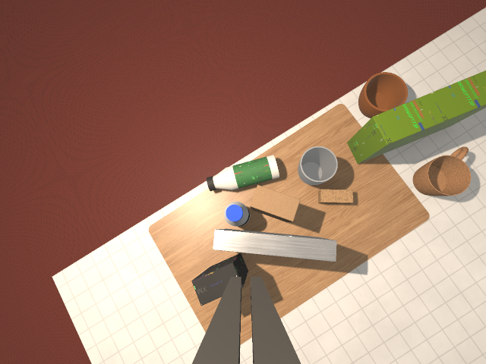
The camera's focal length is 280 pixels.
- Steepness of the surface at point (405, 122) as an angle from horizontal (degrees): 0
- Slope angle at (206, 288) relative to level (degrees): 0
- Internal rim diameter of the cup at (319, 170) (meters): 0.06
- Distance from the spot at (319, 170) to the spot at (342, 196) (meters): 0.08
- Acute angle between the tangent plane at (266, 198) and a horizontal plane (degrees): 0
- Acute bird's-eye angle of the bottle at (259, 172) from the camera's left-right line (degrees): 15
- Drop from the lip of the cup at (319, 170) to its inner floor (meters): 0.08
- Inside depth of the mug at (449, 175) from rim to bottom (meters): 0.06
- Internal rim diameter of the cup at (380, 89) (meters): 0.08
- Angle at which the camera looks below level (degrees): 80
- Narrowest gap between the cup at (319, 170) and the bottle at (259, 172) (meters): 0.04
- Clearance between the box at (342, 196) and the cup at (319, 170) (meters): 0.01
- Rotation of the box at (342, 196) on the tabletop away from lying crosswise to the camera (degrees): 1
